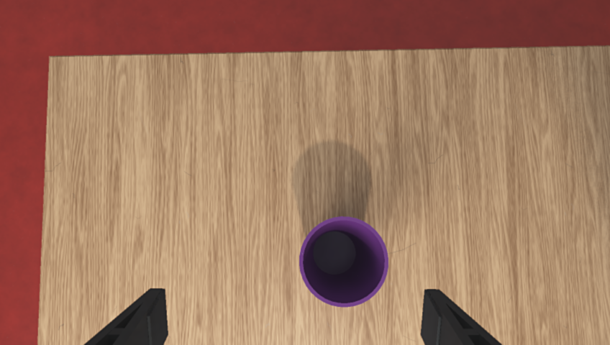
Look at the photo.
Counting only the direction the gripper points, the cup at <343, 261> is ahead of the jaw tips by 30.8 centimetres.
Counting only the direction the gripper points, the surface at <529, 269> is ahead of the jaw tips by 30.7 centimetres.
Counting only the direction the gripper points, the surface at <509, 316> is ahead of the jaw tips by 29.1 centimetres.
